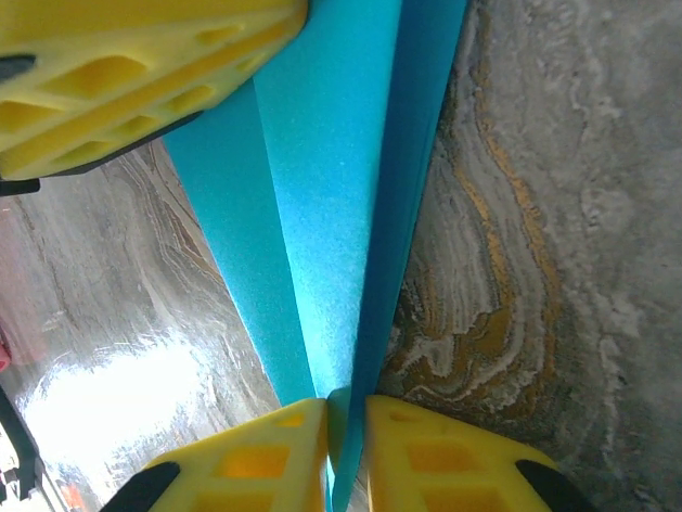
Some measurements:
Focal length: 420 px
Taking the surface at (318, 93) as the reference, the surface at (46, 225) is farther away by 0.121 m.
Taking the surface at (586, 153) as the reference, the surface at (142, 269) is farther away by 0.087 m.
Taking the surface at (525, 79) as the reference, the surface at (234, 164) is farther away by 0.034 m.
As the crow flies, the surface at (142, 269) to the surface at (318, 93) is 0.102 m.
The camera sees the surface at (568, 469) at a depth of 0.069 m.
